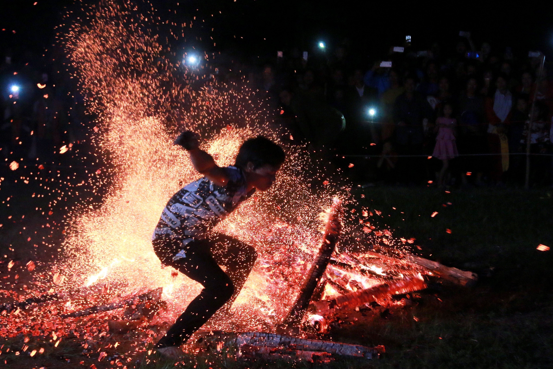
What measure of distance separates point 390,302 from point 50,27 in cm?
1111

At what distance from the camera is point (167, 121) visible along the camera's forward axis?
9.04 m

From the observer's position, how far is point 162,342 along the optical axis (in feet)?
14.0

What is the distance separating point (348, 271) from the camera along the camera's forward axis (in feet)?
18.3

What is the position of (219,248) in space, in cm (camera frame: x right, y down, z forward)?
(-40, 44, 451)

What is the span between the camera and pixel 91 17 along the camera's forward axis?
15.2 m

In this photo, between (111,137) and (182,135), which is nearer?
(182,135)

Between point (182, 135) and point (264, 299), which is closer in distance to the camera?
point (182, 135)

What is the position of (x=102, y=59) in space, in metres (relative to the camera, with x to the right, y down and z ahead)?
(-3.43, -2.46, 12.70)

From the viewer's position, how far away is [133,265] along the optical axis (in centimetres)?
583

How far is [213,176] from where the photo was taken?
3.99 meters

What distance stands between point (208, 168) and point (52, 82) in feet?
27.8

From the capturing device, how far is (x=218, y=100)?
971 cm

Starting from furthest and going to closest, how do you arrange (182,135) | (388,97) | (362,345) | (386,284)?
(388,97) > (386,284) > (362,345) > (182,135)

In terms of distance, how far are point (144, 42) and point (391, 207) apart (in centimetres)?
757

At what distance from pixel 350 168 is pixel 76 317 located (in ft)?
18.3

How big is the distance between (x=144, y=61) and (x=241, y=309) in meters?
7.53

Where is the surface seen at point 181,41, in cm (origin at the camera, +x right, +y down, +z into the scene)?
(-191, -287, 1300)

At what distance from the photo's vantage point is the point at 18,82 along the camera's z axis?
1054cm

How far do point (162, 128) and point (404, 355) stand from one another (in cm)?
547

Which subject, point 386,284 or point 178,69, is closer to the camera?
point 386,284

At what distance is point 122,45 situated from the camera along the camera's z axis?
1327 centimetres

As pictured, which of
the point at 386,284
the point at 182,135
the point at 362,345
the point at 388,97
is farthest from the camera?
the point at 388,97
